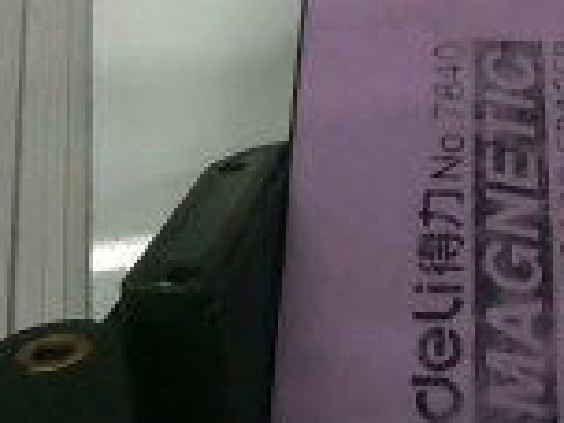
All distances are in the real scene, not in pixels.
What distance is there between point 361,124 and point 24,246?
0.060 metres

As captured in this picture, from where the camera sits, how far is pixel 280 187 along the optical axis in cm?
8.6

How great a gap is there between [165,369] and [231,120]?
6.3 centimetres

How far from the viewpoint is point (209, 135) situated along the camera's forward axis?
0.127m

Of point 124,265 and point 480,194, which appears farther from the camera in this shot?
point 124,265

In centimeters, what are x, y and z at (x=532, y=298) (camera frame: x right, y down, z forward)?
(2.5, 0.9, 7.8)

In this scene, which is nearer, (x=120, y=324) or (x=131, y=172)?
(x=120, y=324)

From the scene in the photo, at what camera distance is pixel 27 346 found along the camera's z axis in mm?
69

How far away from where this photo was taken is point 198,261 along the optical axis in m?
0.071

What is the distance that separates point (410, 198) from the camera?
83mm

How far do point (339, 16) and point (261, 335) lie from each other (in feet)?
0.122

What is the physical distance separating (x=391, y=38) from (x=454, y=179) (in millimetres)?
18

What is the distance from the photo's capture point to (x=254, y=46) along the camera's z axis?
0.132m

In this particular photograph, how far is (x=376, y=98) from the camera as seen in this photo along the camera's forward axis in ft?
0.285

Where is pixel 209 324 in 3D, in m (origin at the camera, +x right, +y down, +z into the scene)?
(-0.006, 0.009, 0.068)

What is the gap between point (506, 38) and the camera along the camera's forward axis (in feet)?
0.283

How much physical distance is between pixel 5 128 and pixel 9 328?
0.104 ft

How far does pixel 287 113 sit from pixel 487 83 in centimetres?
4.7

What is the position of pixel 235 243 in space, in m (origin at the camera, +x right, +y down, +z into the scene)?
(-0.004, 0.003, 0.074)

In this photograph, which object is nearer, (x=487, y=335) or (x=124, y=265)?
(x=487, y=335)

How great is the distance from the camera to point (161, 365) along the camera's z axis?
0.070 m
